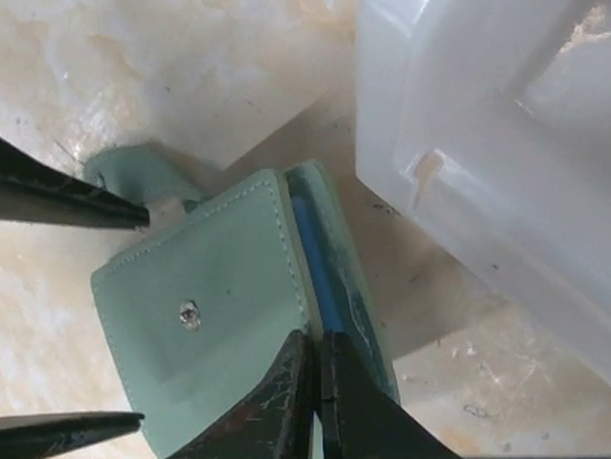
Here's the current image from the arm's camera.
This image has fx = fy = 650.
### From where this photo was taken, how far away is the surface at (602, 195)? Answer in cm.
14.4 centimetres.

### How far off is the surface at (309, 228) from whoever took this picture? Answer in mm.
157 millimetres.

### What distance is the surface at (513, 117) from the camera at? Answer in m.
0.149 metres.

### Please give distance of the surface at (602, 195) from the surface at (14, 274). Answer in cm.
21.6 centimetres.

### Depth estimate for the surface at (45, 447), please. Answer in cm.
16.5 centimetres.

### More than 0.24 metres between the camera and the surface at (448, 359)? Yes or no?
No.

